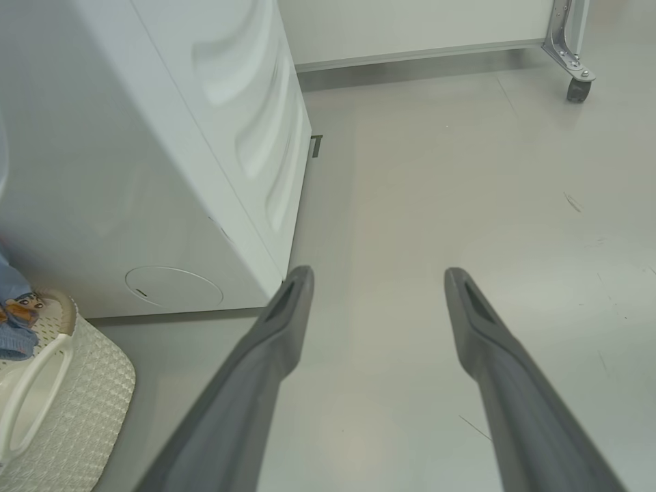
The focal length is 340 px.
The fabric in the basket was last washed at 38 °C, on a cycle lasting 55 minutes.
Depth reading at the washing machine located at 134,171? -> The distance between the camera and the washing machine located at 134,171 comes out to 0.292 meters.
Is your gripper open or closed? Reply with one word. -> Open
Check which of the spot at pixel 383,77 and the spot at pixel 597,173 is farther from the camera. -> Of the spot at pixel 383,77 and the spot at pixel 597,173, the one farther from the camera is the spot at pixel 383,77.
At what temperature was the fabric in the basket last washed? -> 38 °C
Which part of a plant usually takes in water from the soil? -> The roots
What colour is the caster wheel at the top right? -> Black or dark grey
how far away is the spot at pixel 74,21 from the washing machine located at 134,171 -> Measured point to point, the washing machine located at 134,171 and the spot at pixel 74,21 are 0.114 meters apart.
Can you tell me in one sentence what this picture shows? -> My gripper is above a smooth floor, with a white appliance and a woven basket holding some fabric on the left, and a white panel on a caster at the top.
